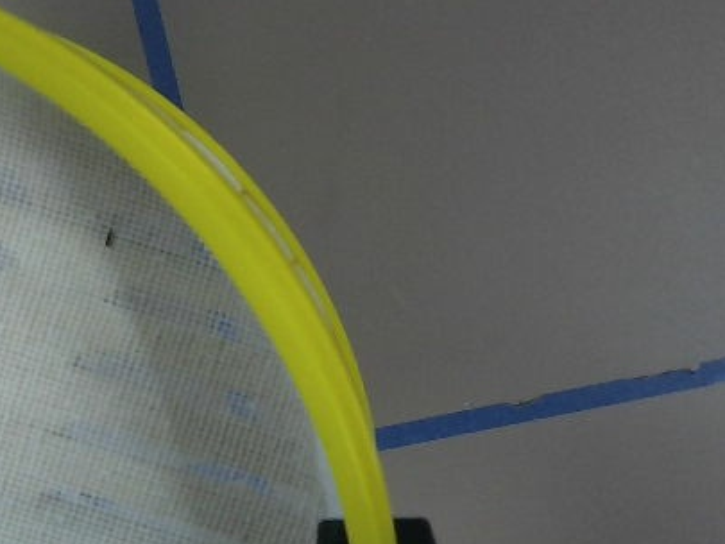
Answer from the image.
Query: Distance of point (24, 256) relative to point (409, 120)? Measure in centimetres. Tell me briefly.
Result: The distance of point (409, 120) from point (24, 256) is about 19.1 centimetres.
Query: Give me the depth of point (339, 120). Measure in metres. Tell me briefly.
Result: Relative to the camera, point (339, 120) sits at a depth of 0.326 metres.
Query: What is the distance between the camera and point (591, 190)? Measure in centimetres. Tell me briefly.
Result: From the viewpoint of this photo, point (591, 190) is 33.2 centimetres away.
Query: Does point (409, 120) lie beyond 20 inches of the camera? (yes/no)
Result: No
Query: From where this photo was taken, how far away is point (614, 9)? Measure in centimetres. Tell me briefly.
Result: From the lens, point (614, 9) is about 32.4 centimetres away.
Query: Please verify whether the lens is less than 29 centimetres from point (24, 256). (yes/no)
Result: Yes
